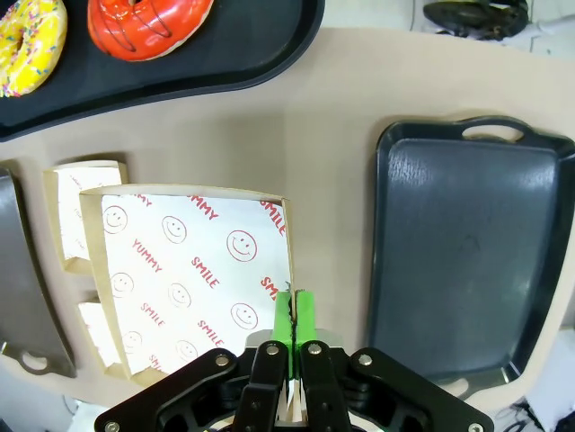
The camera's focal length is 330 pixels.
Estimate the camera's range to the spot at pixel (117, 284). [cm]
17.1 centimeters
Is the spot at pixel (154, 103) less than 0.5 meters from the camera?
yes
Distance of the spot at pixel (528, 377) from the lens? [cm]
44.2 centimeters
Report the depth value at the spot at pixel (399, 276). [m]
0.375 meters
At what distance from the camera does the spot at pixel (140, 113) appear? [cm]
33.4 centimeters
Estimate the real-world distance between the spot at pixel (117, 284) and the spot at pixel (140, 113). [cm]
23.9 centimeters
